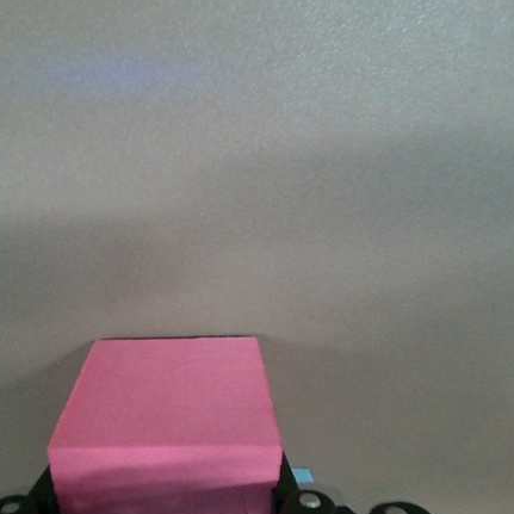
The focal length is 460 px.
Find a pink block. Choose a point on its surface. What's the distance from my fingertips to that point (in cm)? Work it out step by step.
Where the fingertips would meet: at (172, 453), depth ≈ 16.4 cm
Pink block: at (167, 450), depth ≈ 11.2 cm
Ahead = object depth − fingertip depth = 11.2 − 16.4 = -5.2 cm
Right of the fingertips ≈ 0.2 cm
Down from the fingertips ≈ -2.0 cm
Distance = √(ahead² + right² + down²) = √((-5.2)² + 0.2² + (-2.0)²) = 5.6 cm
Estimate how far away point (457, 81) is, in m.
0.150
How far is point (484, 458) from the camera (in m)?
0.198
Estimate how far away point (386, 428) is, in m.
0.191
